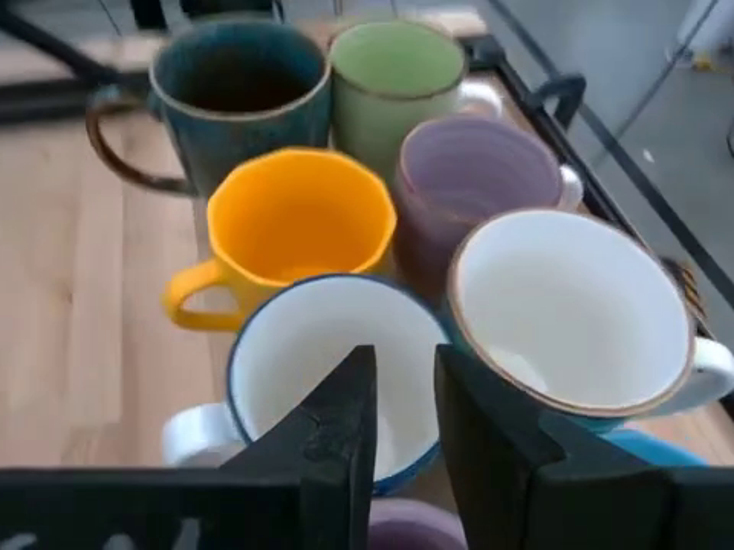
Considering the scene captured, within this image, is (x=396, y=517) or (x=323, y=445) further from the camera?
(x=396, y=517)

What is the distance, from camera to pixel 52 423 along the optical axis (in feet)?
1.344

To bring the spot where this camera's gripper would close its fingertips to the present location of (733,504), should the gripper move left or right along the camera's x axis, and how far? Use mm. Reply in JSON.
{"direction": "right", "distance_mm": 16}

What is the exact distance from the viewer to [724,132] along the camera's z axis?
2.036 m

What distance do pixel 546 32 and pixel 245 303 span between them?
2.613 m

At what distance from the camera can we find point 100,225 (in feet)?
1.758

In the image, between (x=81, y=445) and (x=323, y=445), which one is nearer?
(x=323, y=445)

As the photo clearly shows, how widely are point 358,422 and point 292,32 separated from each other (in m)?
0.300

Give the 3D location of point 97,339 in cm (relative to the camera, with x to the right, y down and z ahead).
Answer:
(-24.9, 6.0, 45.7)

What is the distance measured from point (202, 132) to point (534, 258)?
189 millimetres

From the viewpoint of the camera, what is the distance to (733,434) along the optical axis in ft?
1.461

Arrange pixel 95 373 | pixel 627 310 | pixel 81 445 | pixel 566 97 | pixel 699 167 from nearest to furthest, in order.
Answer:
pixel 627 310 → pixel 81 445 → pixel 95 373 → pixel 566 97 → pixel 699 167

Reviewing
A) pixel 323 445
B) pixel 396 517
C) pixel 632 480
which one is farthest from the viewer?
pixel 396 517

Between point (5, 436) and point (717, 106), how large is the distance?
264.1cm

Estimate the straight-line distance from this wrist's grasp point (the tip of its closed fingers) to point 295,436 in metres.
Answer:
0.046

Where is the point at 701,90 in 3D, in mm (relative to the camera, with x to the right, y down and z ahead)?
(1474, -813, 2196)

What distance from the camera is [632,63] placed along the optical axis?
2281 millimetres

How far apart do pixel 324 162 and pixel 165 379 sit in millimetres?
276

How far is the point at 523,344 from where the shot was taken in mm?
184

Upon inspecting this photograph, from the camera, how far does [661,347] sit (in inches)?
7.27

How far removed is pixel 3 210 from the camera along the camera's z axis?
0.539 metres

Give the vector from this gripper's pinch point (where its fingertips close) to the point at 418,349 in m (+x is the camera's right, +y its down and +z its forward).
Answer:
(0.010, 0.010, 0.087)

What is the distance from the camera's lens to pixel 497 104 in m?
0.673

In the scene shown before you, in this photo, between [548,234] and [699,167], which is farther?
[699,167]

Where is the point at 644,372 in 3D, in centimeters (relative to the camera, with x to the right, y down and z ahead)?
(10.0, 3.5, 18.0)

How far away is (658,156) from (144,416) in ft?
6.806

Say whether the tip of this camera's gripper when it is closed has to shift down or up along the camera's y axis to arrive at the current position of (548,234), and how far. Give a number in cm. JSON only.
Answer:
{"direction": "up", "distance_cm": 3.6}
